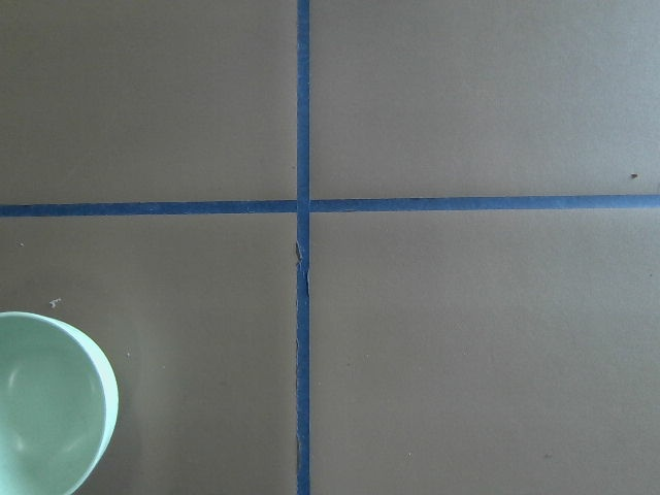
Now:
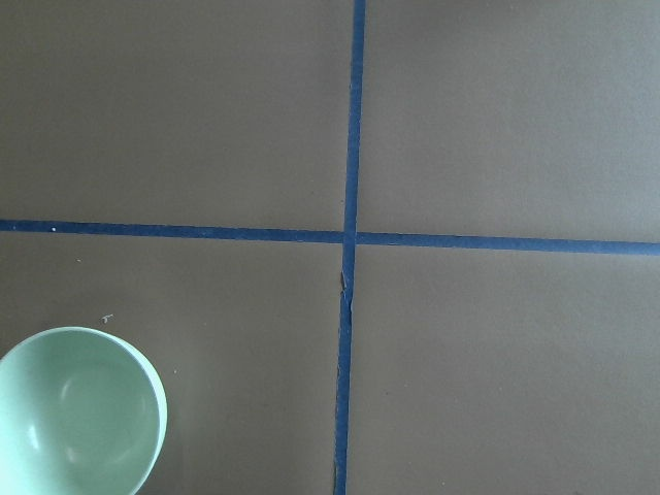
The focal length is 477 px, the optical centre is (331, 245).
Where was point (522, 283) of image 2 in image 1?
[484, 243]
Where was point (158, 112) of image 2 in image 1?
[96, 84]
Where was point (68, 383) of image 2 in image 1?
[16, 371]
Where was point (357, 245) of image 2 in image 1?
[311, 214]
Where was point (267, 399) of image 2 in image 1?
[225, 377]
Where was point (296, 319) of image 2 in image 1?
[251, 293]
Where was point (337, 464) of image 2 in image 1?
[300, 440]
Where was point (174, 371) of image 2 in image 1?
[127, 354]
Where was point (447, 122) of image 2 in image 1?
[400, 79]
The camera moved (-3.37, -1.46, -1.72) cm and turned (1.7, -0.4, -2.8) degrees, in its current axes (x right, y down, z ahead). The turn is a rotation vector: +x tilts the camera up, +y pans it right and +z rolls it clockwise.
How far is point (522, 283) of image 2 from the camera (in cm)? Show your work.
Same point in image 1: (484, 243)
Lens distortion: small
Corrected for the turn = (484, 243) rotated by (-1.7, 0.4, 2.8) degrees = (487, 265)
Disparity in x = 487 − 522 = -35 px
Pixels from centre = 487 − 331 = 156 px
Depth = (focal length × move right − pixels from centre × move ahead) ÷ disparity = (477 × (-3.37) − 156 × (-1.72)) ÷ (-35) = (-1607.49 − (-268.32)) ÷ (-35) = -1339.17 ÷ (-35) = 38.3 cm
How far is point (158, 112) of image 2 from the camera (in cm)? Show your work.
Same point in image 1: (96, 84)
Lens distortion: small
Corrected for the turn = (96, 84) rotated by (-1.7, 0.4, 2.8) degrees = (110, 89)
Disparity in x = 110 − 158 = -48 px
Pixels from centre = 110 − 331 = -221 px
Depth = (focal length × move right − pixels from centre × move ahead) ÷ disparity = (477 × (-3.37) − (-221) × (-1.72)) ÷ (-48) = (-1607.49 − 380.12) ÷ (-48) = -1987.61 ÷ (-48) = 41.4 cm
